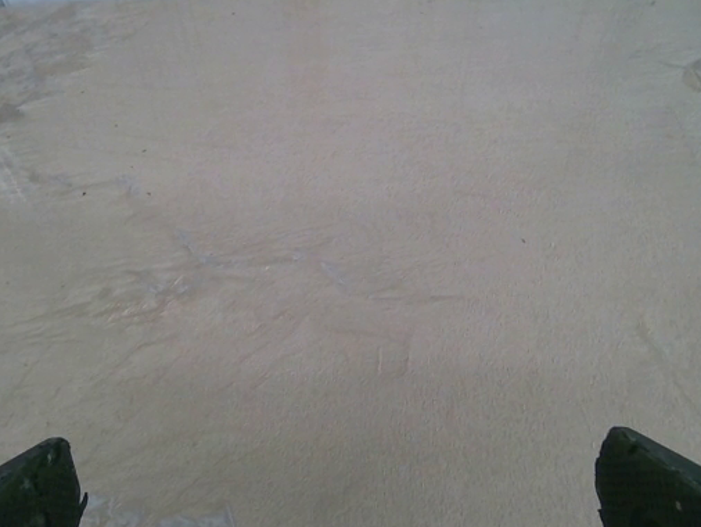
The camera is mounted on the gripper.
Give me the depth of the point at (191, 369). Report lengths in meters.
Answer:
0.182 meters
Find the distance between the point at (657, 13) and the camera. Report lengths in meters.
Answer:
0.334 meters
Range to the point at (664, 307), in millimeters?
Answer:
196 millimeters
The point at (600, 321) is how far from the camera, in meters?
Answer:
0.192 meters
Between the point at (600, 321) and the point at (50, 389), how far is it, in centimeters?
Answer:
19.2 centimeters
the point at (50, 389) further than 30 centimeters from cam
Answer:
no
